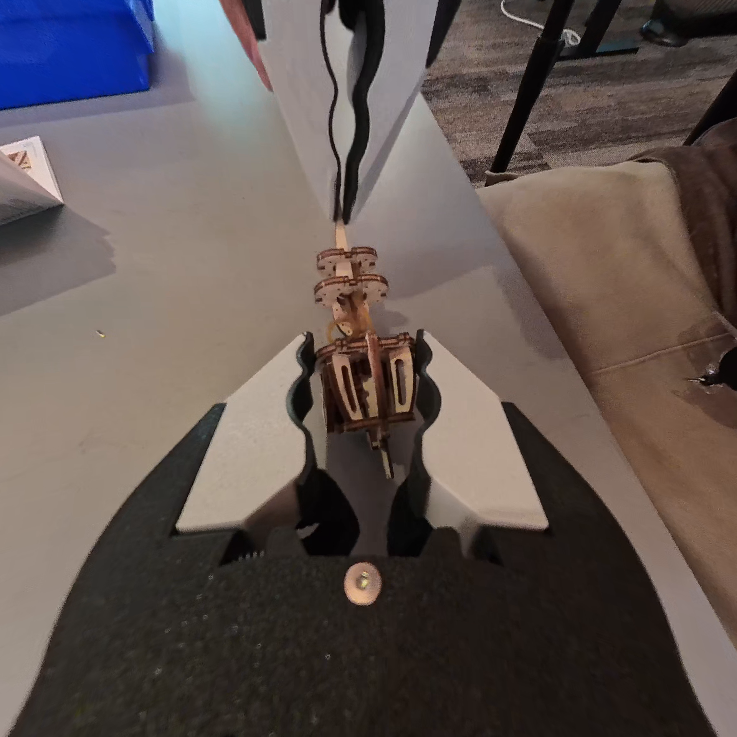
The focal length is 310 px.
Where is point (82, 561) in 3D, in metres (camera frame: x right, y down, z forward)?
(-0.127, 0.086, 0.137)

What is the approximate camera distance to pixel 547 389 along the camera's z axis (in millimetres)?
174

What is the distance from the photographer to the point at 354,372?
0.433 ft

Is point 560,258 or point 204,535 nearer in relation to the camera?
point 204,535

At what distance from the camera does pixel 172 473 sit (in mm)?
72

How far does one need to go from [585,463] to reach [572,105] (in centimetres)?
198.1

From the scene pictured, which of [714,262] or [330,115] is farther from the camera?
[714,262]

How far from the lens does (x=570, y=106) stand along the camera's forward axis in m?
1.427

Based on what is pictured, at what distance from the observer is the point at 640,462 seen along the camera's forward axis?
21.0 cm

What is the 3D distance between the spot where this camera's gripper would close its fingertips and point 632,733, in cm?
13.3

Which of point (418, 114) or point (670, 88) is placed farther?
point (670, 88)

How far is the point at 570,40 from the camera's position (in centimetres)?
161.7

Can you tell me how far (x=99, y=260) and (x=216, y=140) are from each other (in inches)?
5.50

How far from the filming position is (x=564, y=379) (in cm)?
17.6

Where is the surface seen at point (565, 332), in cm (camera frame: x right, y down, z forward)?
(15.7, -2.8, 24.7)

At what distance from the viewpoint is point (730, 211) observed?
0.857 ft

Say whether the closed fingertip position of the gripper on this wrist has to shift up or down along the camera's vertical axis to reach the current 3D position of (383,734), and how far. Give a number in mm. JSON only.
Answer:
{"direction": "down", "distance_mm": 58}

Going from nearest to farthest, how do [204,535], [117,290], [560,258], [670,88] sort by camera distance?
[204,535] → [117,290] → [560,258] → [670,88]

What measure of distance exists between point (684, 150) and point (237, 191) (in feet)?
1.350

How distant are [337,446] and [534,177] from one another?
32.3 cm

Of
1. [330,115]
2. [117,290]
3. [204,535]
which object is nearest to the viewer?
[204,535]

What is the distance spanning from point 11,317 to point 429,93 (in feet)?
6.100

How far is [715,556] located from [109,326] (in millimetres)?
382

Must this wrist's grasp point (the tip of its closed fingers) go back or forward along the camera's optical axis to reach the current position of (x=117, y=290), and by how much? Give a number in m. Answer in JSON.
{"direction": "forward", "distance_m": 0.044}

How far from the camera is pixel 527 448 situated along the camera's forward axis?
0.079 metres

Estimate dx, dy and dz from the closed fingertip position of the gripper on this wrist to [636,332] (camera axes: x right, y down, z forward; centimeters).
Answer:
(20.9, -1.4, 8.8)

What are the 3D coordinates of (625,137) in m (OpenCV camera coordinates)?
(1.113, -1.001, 1.341)
